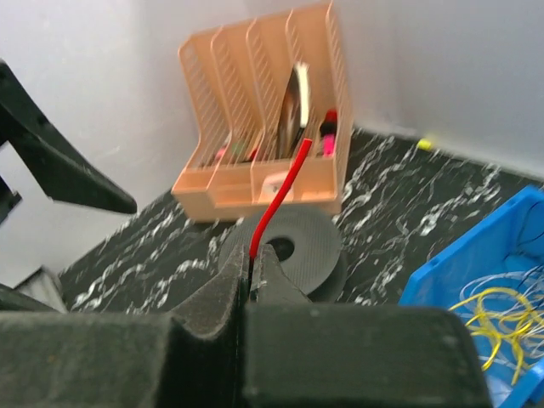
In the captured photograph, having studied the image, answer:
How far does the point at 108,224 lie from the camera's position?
2.855ft

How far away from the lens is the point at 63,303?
2.417ft

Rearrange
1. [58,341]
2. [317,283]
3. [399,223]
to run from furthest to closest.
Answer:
[399,223]
[317,283]
[58,341]

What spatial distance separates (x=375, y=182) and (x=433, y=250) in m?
0.191

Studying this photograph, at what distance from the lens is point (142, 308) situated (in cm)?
66.4

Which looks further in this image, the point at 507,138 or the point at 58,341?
the point at 507,138

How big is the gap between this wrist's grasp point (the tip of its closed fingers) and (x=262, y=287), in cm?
5.6

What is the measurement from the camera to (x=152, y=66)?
2.684ft

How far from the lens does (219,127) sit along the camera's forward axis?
0.934 meters

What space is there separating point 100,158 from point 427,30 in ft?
2.302

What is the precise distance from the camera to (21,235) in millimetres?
771

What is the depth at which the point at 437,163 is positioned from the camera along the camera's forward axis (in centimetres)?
70.3

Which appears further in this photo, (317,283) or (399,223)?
(399,223)

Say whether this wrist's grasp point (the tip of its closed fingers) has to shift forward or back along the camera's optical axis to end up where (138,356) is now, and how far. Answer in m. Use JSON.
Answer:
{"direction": "back", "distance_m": 0.116}

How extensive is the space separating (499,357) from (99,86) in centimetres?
82.6

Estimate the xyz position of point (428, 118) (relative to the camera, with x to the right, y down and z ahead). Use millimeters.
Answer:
(315, -171, 736)

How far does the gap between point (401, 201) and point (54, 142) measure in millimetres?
567

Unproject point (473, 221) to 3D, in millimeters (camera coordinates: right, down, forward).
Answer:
(323, 28, 586)

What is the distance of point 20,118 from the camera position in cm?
22.5

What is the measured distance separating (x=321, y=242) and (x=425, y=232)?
180 millimetres

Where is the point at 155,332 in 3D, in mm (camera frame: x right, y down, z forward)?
(-12, 13, 37)

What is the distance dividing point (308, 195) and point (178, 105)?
0.404m

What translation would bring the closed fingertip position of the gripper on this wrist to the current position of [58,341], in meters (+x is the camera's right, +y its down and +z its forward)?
(-0.011, -0.007, -0.117)

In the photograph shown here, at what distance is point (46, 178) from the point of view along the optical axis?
25.2 cm

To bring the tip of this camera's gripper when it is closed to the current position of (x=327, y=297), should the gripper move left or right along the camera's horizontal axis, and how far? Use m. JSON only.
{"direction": "right", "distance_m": 0.093}

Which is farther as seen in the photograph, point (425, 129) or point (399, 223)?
point (425, 129)

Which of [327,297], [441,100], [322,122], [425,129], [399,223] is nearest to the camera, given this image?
[327,297]
